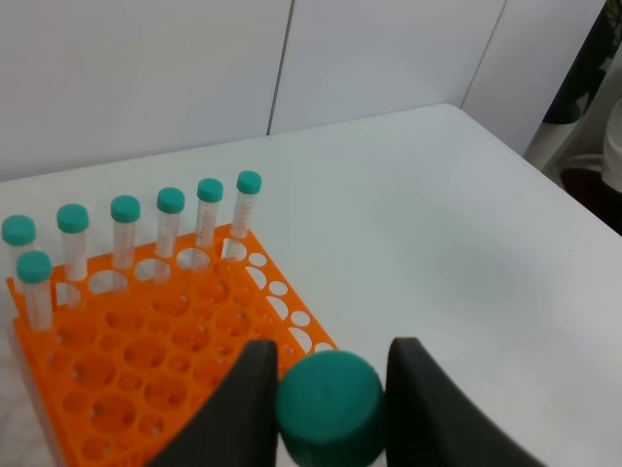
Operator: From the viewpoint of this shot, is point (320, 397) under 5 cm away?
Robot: No
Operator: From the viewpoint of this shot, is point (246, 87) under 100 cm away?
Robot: Yes
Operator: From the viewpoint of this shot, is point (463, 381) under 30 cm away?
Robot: No
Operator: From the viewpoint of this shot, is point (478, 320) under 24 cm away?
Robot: No
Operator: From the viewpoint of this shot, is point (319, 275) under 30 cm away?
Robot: No
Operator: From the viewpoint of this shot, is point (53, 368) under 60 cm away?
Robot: Yes
